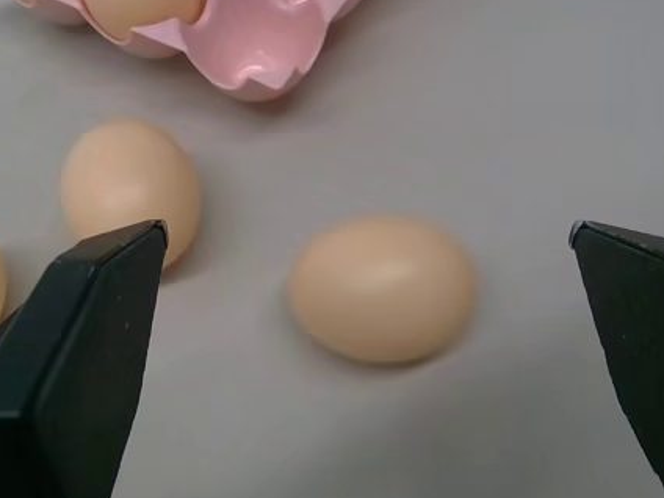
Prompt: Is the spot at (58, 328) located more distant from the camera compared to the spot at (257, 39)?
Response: No.

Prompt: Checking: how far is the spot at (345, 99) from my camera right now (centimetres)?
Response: 22.4 cm.

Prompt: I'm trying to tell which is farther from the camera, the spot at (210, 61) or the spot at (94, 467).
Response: The spot at (210, 61).

